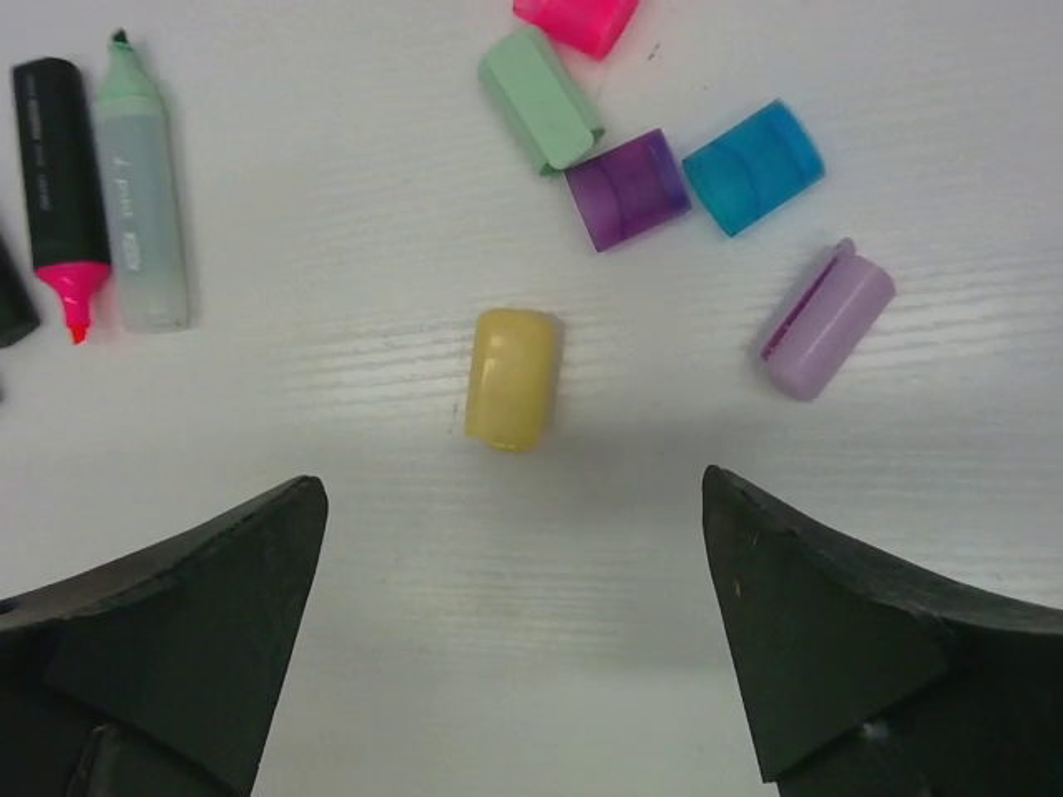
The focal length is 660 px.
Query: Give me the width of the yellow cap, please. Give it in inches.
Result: approximately 1.0 inches
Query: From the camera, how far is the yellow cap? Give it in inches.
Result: approximately 7.6 inches
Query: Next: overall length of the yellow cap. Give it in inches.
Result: approximately 1.6 inches
